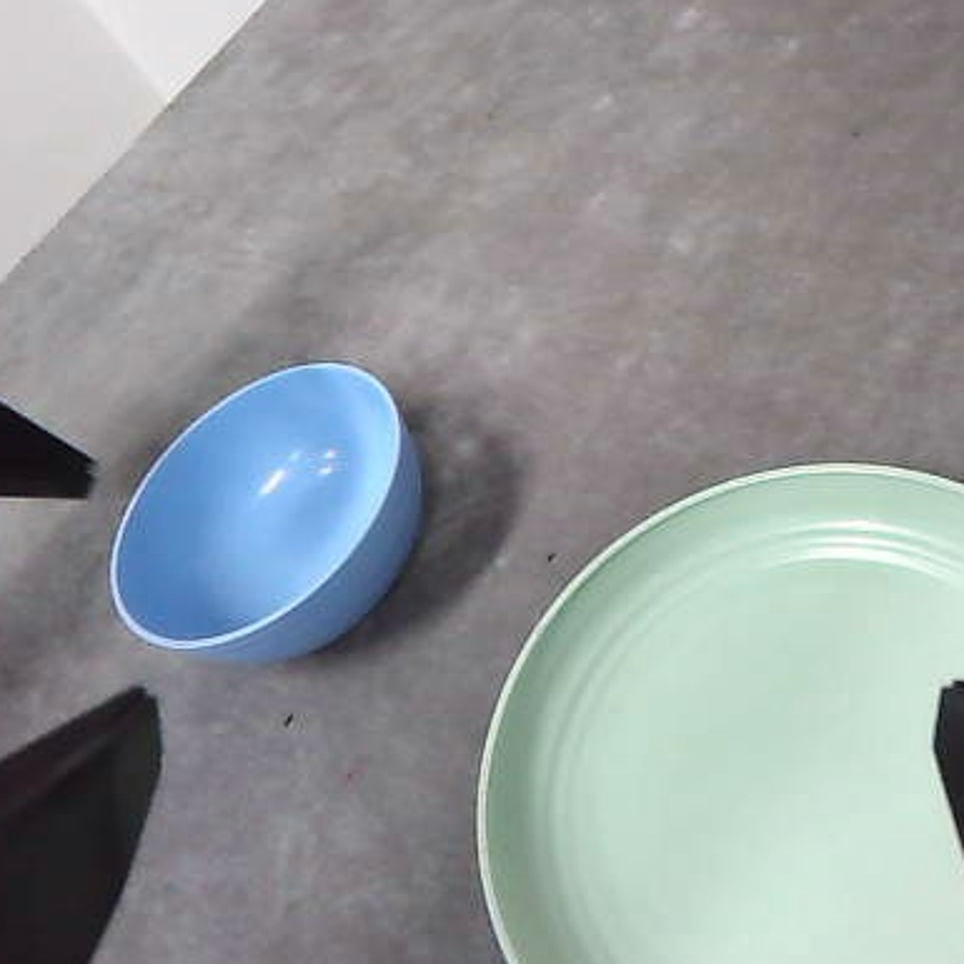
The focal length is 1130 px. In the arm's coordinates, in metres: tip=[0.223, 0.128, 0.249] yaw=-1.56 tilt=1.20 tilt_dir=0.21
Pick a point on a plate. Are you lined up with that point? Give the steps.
Plate: pixel (830, 754)
Where the gripper would land if lowered straight down: below the image
Gap right in the image ≈ -0.013 m
Gap up in the image ≈ 0.109 m
Image right, in the arm's axes = (cos(yaw), sin(yaw)) = (cos(-1.56), sin(-1.56)) = (0.011, -1.000)
Image up, in the arm's axes = (-sin(yaw), cos(yaw)) = (1.000, 0.011)
Move = gap right * image right + gap up * image up = -0.013 * (0.011, -1.000) + 0.109 * (1.000, 0.011) = (0.109, 0.014) m
New position = tip + move = (0.223, 0.128) + (0.109, 0.014) = (0.332, 0.142) m
Length of the move = sqrt(0.109^2 + 0.014^2) = 0.110 m
Lined up (within 0.02 m)? 0.110 >= 0.02, so no
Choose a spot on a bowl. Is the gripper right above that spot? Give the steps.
Bowl: pixel (269, 507)
Where the gripper would land if lowered straight down: below the image
Gap right in the image ≈ -0.233 m
Gap up in the image ≈ 0.271 m
Image right, in the arm's axes = (cos(yaw), sin(yaw)) = (cos(-1.56), sin(-1.56)) = (0.011, -1.000)
Image up, in the arm's axes = (-sin(yaw), cos(yaw)) = (1.000, 0.011)
Move = gap right * image right + gap up * image up = -0.233 * (0.011, -1.000) + 0.271 * (1.000, 0.011) = (0.268, 0.236) m
New position = tip + move = (0.223, 0.128) + (0.268, 0.236) = (0.491, 0.364) m
Length of the move = sqrt(0.268^2 + 0.236^2) = 0.357 m
Lined up (within 0.02 m)? 0.357 >= 0.02, so no
